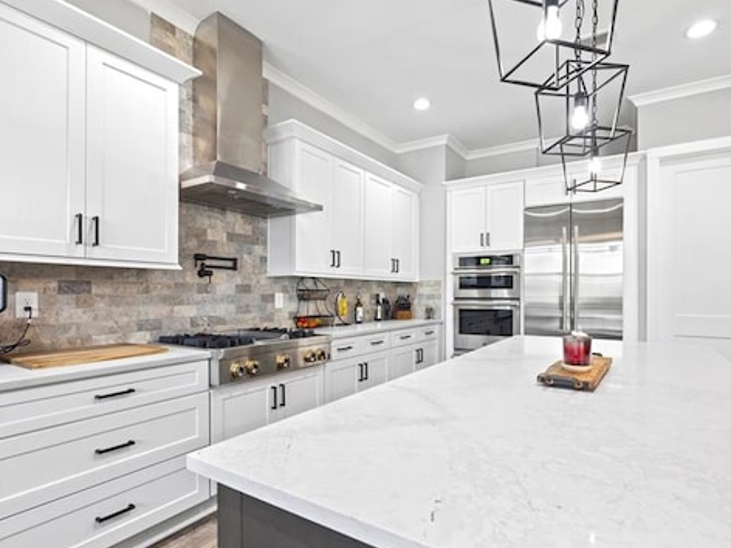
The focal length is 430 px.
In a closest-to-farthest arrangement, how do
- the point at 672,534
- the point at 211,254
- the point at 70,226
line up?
1. the point at 672,534
2. the point at 70,226
3. the point at 211,254

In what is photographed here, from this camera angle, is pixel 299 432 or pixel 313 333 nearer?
pixel 299 432

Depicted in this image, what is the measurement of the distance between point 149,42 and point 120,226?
120 cm

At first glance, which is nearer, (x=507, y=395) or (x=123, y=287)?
(x=507, y=395)

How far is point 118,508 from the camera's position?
1.89m

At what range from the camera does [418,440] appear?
33.3 inches

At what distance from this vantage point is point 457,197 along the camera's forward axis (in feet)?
15.0

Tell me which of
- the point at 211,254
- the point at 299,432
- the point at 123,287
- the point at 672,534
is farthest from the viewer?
the point at 211,254

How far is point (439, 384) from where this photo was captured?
133 centimetres

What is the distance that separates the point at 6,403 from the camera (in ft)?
5.24

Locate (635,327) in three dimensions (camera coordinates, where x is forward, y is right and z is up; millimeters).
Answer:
(3510, 2313, -460)

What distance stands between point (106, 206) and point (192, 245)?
2.22ft

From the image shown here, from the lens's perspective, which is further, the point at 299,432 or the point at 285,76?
the point at 285,76

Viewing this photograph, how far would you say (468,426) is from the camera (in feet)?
3.03

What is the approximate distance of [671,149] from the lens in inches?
135

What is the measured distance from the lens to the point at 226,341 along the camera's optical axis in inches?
95.4

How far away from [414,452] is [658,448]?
47 centimetres

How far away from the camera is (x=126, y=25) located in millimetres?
2551

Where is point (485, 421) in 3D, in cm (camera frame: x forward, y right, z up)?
(96, 28, -34)

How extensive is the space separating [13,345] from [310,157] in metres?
2.16

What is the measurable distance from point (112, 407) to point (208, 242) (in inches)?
51.1

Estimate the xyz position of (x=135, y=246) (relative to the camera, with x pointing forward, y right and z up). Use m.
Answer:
(2.27, -1.16, 0.13)

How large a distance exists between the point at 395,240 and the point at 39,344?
301 centimetres
